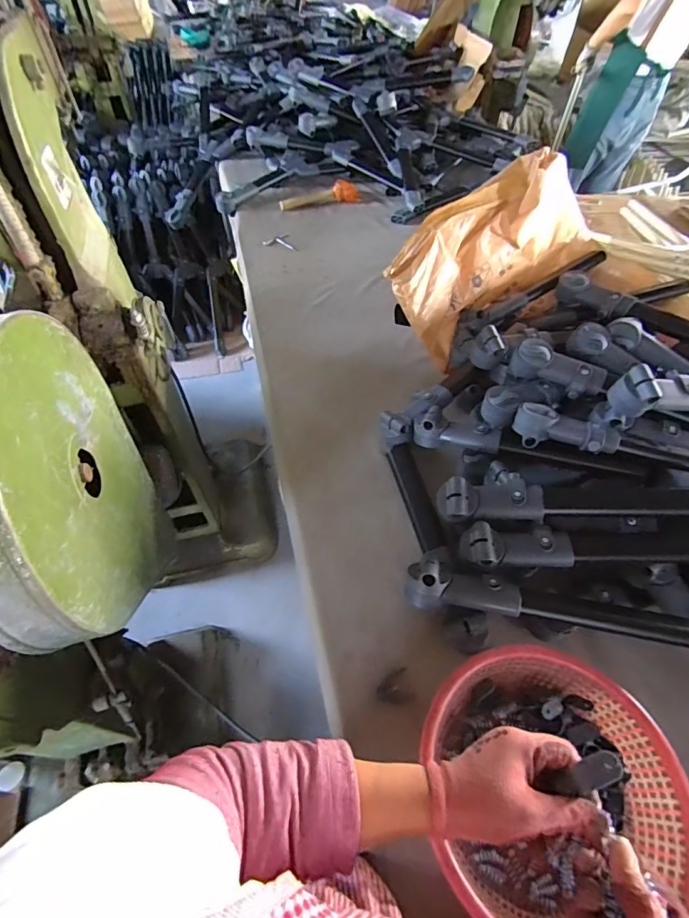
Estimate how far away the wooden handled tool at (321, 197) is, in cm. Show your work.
Edge pixels: (279, 203), (362, 192)
Actual size across the line of sight: about 30.7 cm
Size in pixels = sqrt((362 - 279)^2 + (203 - 192)^2) = 84 px
Focal length: about 440 px
Distance from the camera = focal length * actual size / size in pixels = 440 * 30.7 / 84 = 160.8 cm
